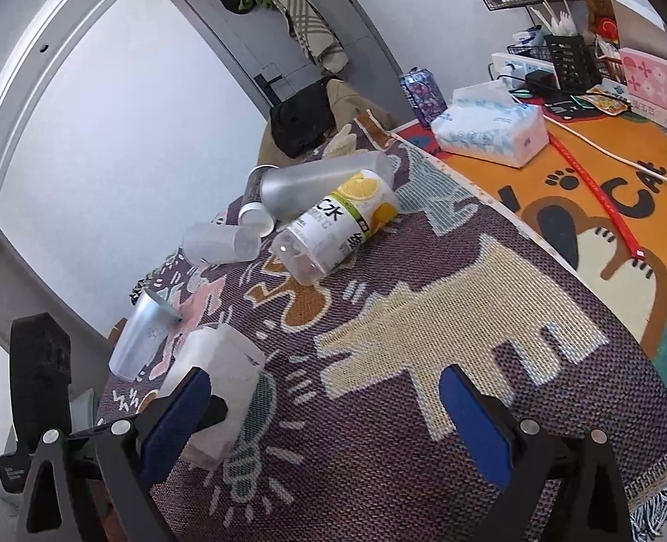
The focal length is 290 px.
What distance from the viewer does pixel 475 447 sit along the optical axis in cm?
7.3

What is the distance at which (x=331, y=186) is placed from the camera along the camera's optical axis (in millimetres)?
385

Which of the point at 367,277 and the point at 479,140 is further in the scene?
the point at 479,140

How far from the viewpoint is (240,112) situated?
1530mm

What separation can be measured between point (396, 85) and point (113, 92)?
1878mm

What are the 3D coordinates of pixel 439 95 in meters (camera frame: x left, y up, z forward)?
(-0.194, 0.319, 0.427)

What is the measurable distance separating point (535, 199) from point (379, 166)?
0.190 m

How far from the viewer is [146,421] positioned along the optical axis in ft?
0.221

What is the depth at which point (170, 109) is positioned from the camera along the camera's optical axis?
140.3cm

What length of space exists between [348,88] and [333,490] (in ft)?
3.348

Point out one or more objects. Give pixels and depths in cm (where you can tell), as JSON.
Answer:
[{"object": "cup", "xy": [225, 376], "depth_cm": 18.4}, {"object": "orange mat", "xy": [604, 207]}, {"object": "tissue pack", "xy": [491, 127], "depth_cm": 26.5}, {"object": "bottle", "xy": [336, 230], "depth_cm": 27.4}, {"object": "woven cloth", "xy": [416, 455], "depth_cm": 13.7}]

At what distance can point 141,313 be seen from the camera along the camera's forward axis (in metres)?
0.380

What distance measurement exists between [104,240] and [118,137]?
843 mm

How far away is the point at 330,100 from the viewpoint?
859 mm

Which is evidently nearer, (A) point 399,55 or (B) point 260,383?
(B) point 260,383

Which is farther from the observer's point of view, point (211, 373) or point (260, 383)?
point (260, 383)

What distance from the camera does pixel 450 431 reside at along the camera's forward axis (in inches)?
5.41

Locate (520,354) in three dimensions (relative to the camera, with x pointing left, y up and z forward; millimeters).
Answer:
(-115, -49, 144)
